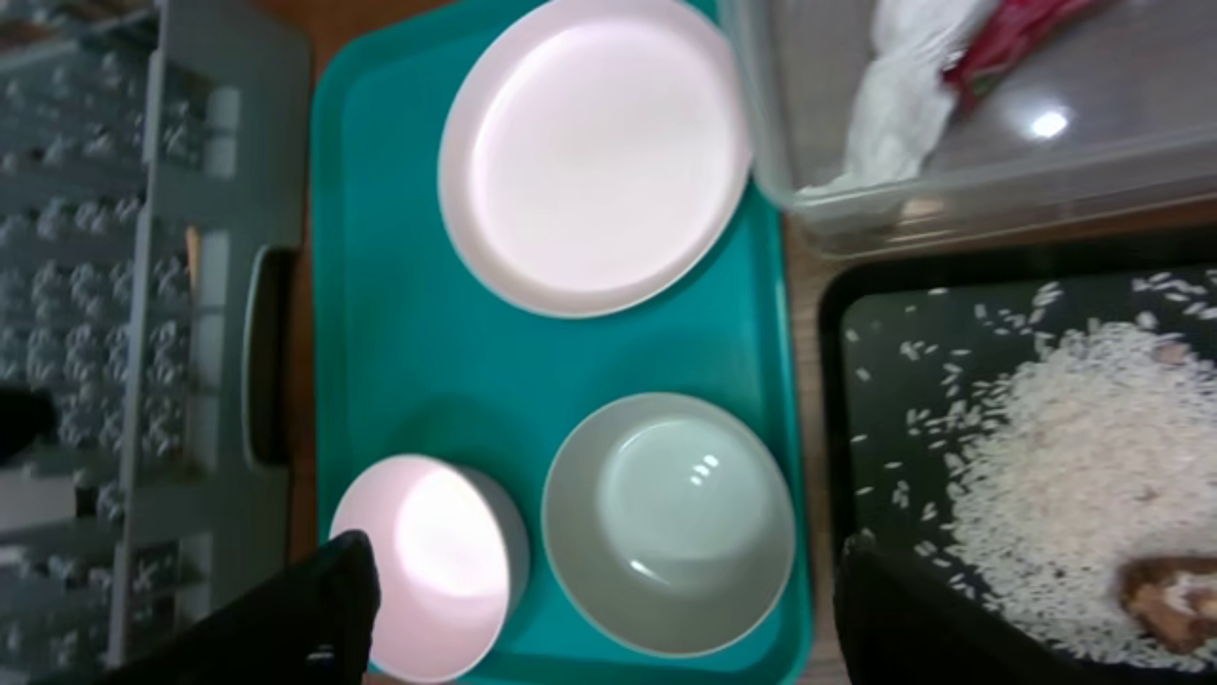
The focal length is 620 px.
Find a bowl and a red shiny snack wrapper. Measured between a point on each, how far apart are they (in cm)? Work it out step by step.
Bowl: at (670, 512), depth ≈ 32.4 cm
Red shiny snack wrapper: at (978, 75), depth ≈ 26.7 cm
Offset in the image plane ≈ 24.3 cm
Depth offset = 32.4 − 26.7 = 5.7 cm
Distance = √(offset in the image plane² + depth offset²) = √(24.3² + 5.7²) = 25.0 cm
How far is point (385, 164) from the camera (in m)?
0.42
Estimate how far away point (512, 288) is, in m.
0.36
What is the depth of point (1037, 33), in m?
0.26
